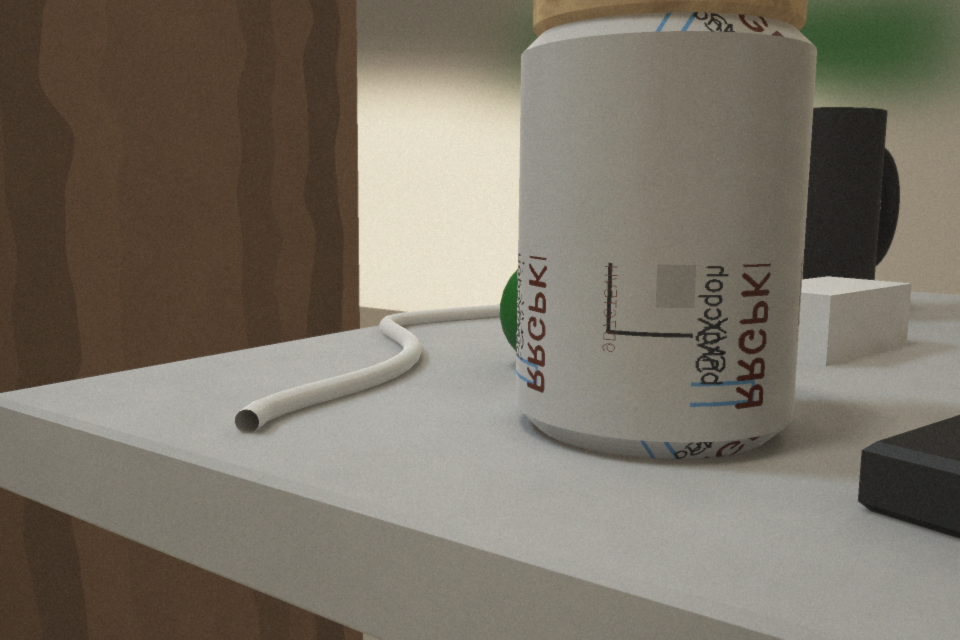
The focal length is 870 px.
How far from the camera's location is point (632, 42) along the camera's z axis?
0.20 meters

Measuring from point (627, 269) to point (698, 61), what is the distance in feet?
0.16

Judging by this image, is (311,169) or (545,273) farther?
(311,169)

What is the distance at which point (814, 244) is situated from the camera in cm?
44.3

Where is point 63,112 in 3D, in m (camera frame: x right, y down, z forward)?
(-0.299, -0.149, 0.627)

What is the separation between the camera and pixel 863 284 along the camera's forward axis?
14.49 inches

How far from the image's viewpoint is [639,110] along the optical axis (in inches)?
7.83

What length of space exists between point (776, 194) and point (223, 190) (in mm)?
619

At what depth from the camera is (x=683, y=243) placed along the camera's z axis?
0.661ft

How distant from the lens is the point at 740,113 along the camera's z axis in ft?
0.65

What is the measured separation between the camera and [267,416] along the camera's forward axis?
0.24 metres

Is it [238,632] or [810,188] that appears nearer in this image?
[810,188]

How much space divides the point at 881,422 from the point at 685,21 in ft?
0.43

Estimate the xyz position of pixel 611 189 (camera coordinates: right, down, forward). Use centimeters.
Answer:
(3.1, -3.0, 20.4)

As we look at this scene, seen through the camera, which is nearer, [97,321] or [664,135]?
[664,135]

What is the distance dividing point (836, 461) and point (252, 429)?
0.15 m

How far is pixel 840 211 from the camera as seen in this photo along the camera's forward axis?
1.440 feet
